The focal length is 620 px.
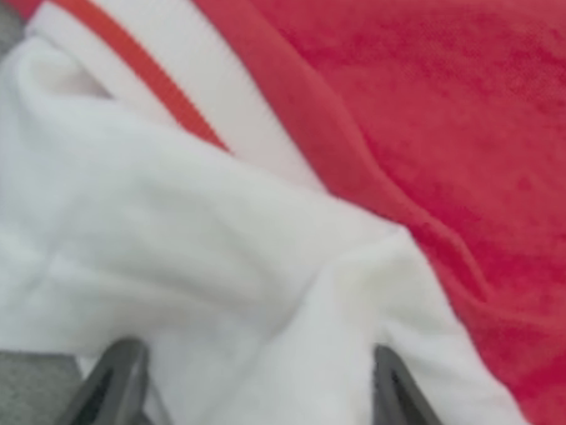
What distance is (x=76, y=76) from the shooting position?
0.306 feet

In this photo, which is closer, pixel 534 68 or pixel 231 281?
pixel 231 281

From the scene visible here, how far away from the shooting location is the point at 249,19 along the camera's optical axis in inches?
3.96

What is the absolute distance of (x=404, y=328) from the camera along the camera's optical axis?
99 mm

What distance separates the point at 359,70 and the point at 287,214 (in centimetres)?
3.4

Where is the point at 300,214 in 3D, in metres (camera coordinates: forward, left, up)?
(0.095, -0.003, 0.000)

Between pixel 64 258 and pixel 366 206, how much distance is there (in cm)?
4.8

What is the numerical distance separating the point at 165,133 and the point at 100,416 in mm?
40

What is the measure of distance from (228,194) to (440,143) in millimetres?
42

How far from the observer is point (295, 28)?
0.113 metres

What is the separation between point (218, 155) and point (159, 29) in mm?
21

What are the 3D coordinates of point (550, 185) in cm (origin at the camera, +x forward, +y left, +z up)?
(11.3, -4.7, 0.4)

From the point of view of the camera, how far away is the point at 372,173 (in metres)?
0.103

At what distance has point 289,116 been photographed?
0.103 meters

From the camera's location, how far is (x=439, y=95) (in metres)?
0.116

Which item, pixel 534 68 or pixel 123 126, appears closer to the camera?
pixel 123 126

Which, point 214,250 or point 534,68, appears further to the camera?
point 534,68

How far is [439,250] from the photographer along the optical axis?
101 mm

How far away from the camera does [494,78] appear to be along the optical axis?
0.121 meters

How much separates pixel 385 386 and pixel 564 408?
0.033m

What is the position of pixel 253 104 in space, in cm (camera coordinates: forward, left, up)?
(10.1, 0.5, 1.7)
